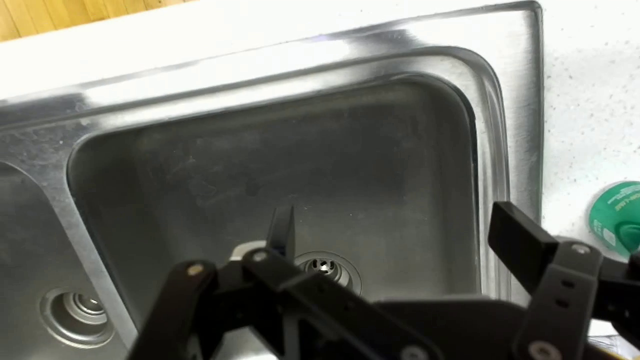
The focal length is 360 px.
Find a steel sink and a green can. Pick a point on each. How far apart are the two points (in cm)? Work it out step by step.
Steel sink: at (525, 99), depth ≈ 27.6 cm
Green can: at (617, 214), depth ≈ 28.0 cm
Gap across the image ≈ 11.4 cm
Depth gap = 28.0 - 27.6 = 0.4 cm
Total distance = √(gap across the image² + depth gap²) = √(11.4² + 0.4²) = 11.4 cm
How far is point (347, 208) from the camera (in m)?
0.465
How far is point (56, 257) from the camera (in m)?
0.514
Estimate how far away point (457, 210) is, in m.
0.377
